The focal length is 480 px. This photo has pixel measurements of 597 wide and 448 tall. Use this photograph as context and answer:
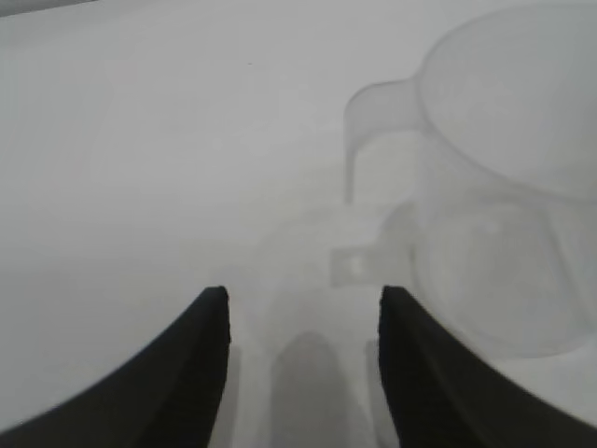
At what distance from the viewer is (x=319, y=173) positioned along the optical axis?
0.686 ft

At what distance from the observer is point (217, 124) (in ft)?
0.779

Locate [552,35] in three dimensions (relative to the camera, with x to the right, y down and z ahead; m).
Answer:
(0.132, -0.094, 0.259)

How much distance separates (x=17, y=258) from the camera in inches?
7.65

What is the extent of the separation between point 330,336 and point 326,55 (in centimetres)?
16.7

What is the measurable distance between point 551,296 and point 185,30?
0.252 metres

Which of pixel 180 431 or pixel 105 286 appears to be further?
pixel 105 286

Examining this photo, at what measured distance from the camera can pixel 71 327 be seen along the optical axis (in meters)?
0.171

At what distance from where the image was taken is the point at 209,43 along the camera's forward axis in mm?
288

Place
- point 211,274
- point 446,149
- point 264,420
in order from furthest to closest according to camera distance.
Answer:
point 446,149
point 211,274
point 264,420

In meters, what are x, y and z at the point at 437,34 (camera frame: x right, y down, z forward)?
(0.075, -0.099, 0.271)

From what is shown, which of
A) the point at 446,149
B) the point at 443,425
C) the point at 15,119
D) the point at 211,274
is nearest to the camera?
the point at 443,425

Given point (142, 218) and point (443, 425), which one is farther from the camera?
point (142, 218)

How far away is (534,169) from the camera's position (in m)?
0.199

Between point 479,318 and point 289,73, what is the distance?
16.3 cm

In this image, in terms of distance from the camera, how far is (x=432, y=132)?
0.718 feet

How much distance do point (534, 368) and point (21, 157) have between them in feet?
0.776

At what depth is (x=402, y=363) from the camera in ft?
0.330

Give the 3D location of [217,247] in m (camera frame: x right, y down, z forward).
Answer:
(-0.034, 0.014, 0.188)

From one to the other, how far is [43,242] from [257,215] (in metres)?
0.088

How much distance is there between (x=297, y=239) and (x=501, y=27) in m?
0.178

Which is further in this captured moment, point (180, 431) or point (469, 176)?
point (469, 176)

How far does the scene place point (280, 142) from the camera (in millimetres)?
225
